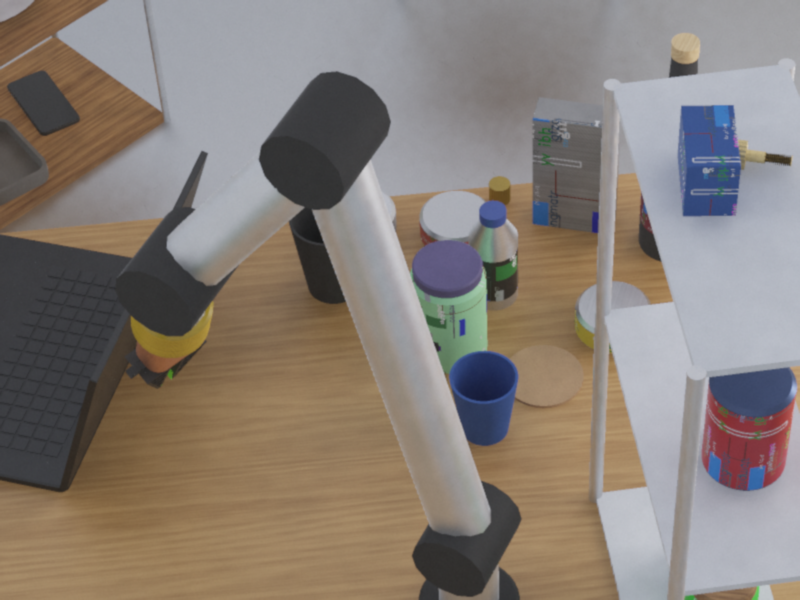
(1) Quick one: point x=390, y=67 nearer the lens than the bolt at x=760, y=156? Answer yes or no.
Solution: No.
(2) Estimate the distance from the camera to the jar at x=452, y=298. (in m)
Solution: Approx. 2.23m.
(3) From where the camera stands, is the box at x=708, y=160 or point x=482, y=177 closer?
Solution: The box at x=708, y=160.
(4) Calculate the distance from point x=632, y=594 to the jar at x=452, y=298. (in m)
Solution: Approx. 0.37m.
